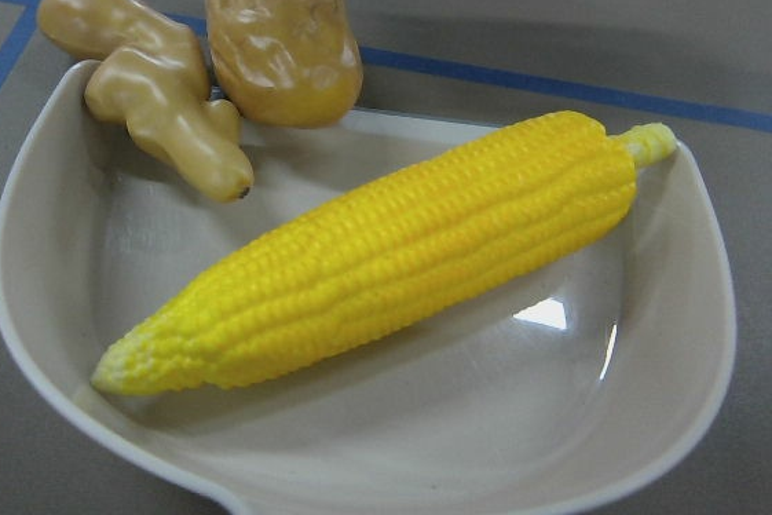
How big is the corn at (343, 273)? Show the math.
Real span ≈ 21.1 cm
Opposite edges: (94, 384), (668, 130)
Apparent span = √((668 − 94)² + (384 − 130)²) = 628 px
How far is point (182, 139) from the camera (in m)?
0.224
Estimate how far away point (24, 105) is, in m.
0.270
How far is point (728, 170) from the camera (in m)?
0.271
